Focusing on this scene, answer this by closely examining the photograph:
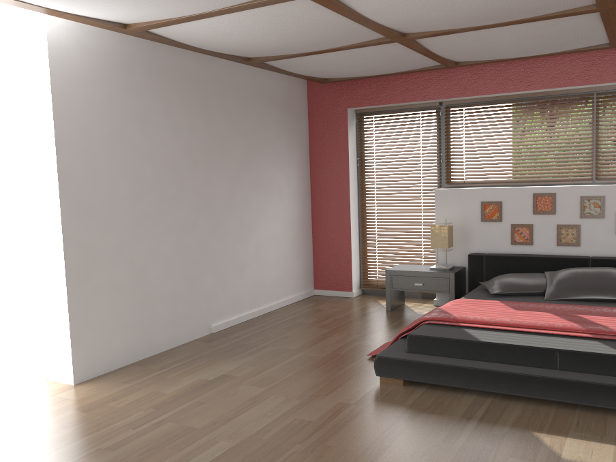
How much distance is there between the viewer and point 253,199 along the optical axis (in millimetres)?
5963

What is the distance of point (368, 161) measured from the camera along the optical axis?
22.4 ft

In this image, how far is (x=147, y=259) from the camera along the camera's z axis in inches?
186

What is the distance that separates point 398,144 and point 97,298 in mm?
3661

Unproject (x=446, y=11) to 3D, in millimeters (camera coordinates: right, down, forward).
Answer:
(836, -1320, 3663)

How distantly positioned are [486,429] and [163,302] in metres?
2.76

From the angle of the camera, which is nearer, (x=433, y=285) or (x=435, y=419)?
(x=435, y=419)

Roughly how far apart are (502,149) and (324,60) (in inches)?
82.4

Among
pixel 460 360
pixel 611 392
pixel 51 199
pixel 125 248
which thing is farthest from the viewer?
pixel 125 248

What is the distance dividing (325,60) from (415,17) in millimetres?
1468

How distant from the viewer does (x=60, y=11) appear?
3547mm

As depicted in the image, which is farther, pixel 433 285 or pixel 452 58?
pixel 433 285

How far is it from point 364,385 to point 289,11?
7.86 ft

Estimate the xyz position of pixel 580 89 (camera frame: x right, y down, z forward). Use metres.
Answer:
(2.54, -1.31, 5.63)

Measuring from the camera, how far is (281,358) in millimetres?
4566

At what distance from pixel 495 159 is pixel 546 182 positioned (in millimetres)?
539

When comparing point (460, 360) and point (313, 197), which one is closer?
point (460, 360)

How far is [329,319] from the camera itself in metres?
5.77

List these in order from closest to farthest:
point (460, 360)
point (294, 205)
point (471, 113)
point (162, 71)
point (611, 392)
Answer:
point (611, 392) → point (460, 360) → point (162, 71) → point (471, 113) → point (294, 205)

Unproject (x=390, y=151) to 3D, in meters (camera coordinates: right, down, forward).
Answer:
(0.91, -0.87, 6.64)

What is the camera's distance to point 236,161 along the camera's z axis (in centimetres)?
571

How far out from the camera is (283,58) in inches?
201

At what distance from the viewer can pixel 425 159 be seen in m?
6.46
